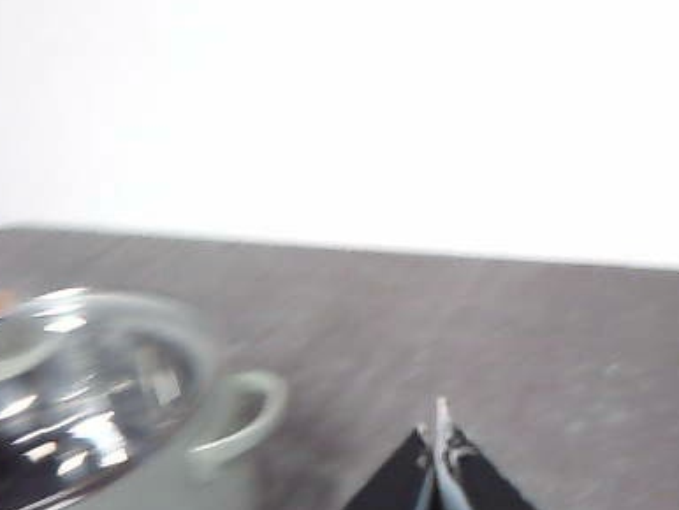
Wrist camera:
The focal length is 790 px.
<question>Figure out whether point 484,166 or point 9,282 is nearer the camera.</question>
<answer>point 484,166</answer>
<question>How far does the camera sit from point 7,361? Use centimeters. Number only.</question>
<answer>45.1</answer>
<question>Need depth of point 241,336 from the camera. Use centimeters. Number only.</question>
<answer>77.0</answer>
<question>Distance from camera: which is greater, point 553,319 or point 303,273?</question>
<answer>point 303,273</answer>
<question>How far is point 176,414 from where the picture was taken? Use centimeters. Number only.</question>
<answer>43.4</answer>
<question>What's the spatial distance between point 303,273 and point 553,319? Use centimeters. Number only.</question>
<answer>28.9</answer>
<question>Now find how far point 9,282 is from point 176,414. Use centimeters. Number only.</question>
<answer>60.3</answer>
